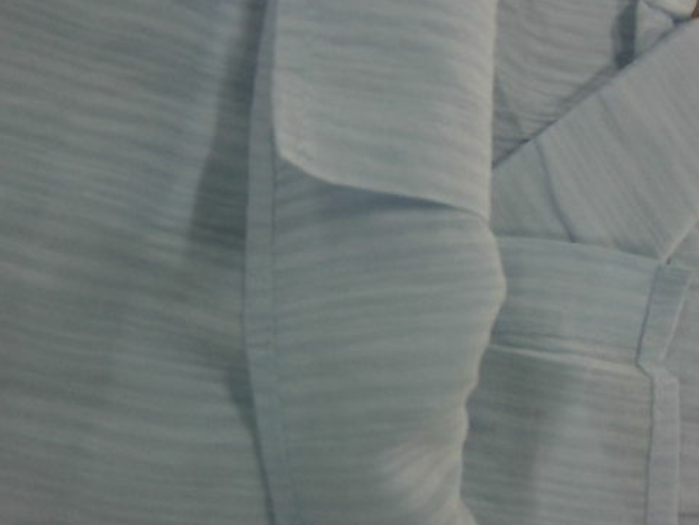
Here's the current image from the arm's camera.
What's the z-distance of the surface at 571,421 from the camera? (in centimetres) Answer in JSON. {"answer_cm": 18.3}
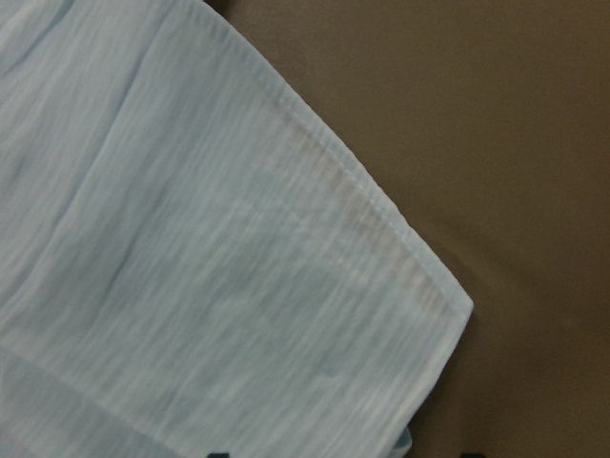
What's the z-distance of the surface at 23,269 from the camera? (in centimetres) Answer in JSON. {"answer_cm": 17.9}
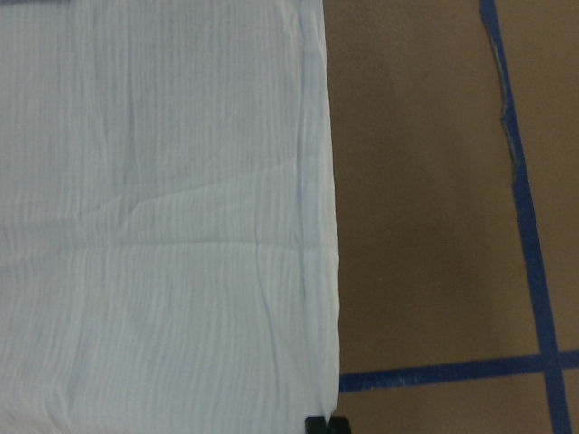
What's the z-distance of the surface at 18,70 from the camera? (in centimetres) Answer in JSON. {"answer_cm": 26.8}
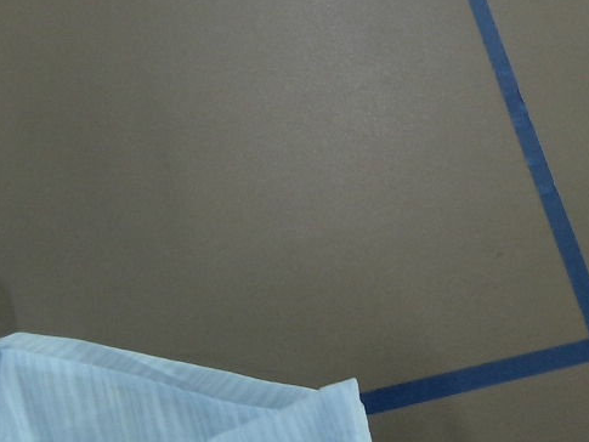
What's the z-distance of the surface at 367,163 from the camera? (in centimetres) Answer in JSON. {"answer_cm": 28.8}
